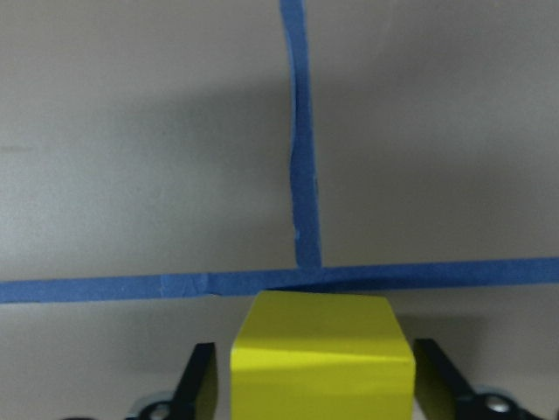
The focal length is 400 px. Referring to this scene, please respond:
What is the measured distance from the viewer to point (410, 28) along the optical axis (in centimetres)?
14.6

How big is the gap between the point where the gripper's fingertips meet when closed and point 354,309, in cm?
3.2

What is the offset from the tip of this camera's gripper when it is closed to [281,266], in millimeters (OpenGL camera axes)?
(-13, 36, -1)

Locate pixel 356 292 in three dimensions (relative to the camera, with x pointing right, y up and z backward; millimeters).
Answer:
(29, -32, -159)

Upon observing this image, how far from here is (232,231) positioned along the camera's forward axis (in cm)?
16.1

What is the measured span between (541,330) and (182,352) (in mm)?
142

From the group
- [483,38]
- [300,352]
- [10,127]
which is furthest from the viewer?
[10,127]

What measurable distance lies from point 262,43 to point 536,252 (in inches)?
5.06

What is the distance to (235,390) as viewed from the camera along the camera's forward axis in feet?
0.369

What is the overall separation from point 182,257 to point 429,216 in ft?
0.323

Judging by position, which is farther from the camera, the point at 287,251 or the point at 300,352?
the point at 287,251

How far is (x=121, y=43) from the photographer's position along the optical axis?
15.7 centimetres

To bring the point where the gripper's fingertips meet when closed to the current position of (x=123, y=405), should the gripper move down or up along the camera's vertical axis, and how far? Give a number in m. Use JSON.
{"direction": "down", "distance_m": 0.027}

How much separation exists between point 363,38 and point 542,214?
0.303 feet

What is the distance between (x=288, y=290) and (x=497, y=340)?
82 millimetres

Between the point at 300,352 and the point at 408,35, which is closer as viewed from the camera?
the point at 300,352

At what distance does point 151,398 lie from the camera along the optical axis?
6.83 inches

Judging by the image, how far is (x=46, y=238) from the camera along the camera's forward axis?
6.69 inches

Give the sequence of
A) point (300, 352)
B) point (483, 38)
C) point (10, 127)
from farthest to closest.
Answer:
1. point (10, 127)
2. point (483, 38)
3. point (300, 352)

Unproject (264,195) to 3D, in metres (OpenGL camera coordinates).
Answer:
(-0.007, 0.006, -0.158)

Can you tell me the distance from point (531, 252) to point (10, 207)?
0.209 m

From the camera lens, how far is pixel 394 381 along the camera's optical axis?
108mm

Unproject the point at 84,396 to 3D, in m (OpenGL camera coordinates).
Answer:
(-0.086, -0.081, -0.177)

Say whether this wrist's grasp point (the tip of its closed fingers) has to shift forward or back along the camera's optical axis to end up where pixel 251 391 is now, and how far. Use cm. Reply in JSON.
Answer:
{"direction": "back", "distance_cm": 4.8}

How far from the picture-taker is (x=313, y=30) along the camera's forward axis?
0.149 metres

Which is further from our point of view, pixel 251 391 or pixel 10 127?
pixel 10 127

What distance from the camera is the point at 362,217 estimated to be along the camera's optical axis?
6.12 inches
